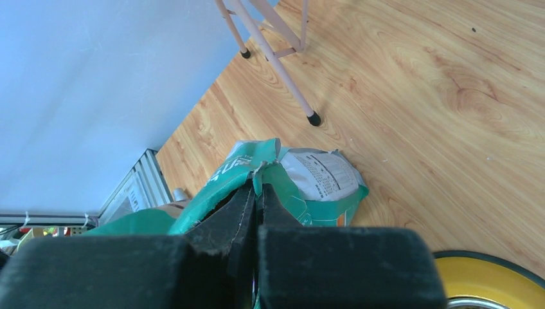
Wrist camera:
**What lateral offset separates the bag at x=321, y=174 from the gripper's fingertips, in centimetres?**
6.5 cm right

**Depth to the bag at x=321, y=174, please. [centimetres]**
31.5 cm

